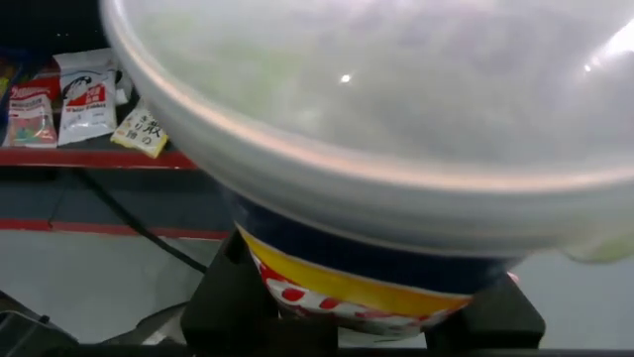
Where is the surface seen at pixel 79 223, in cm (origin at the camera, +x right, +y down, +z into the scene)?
(-79.9, 14.7, 108.8)

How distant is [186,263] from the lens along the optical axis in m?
1.06

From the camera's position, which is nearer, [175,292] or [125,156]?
[125,156]

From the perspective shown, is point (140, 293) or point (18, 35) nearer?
point (18, 35)

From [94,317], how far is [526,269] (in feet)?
4.56

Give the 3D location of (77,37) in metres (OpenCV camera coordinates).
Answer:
(-0.599, -0.358, 0.808)

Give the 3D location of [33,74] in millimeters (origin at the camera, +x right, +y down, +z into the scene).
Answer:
(-717, -266, 816)

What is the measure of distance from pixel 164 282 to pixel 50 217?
0.47 meters

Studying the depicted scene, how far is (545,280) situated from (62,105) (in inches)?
55.91

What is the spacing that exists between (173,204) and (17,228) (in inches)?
23.83

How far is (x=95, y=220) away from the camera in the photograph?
3.554 feet

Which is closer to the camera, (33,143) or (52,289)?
(33,143)

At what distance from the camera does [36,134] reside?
2.375 feet

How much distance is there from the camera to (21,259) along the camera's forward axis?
1.13 meters

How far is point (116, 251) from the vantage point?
1.09 m

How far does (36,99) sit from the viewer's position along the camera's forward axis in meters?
0.73

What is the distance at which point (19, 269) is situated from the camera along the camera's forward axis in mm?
1122

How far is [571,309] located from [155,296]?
1280mm

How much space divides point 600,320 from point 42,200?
183.8 cm

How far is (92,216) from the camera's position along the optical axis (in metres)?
1.09

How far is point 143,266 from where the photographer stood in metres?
1.07
